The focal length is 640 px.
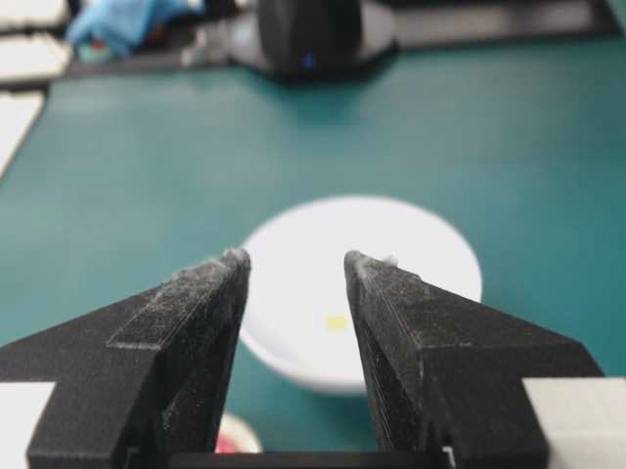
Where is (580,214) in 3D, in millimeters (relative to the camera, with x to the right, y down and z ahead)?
(219, -24, 512)

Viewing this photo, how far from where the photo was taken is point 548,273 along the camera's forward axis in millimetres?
466

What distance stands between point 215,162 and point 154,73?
22.6 cm

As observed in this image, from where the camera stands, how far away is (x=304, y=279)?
449 millimetres

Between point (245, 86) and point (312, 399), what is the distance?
43.5cm

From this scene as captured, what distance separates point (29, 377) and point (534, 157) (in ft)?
1.824

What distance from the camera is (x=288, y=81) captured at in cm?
72.6

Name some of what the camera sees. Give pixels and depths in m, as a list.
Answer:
- bowl (411, 244): 0.441 m

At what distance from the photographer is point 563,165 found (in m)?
0.562

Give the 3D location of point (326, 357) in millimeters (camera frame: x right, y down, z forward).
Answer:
(11, 72, 404)

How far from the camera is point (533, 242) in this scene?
1.611 feet

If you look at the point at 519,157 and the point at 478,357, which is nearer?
the point at 478,357

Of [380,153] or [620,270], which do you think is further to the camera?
[380,153]

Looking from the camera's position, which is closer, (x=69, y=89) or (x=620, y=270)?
(x=620, y=270)

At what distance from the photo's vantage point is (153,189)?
0.590m

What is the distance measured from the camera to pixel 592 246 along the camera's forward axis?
1.583ft

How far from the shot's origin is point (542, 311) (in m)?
0.439

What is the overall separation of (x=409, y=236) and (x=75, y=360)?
368 mm
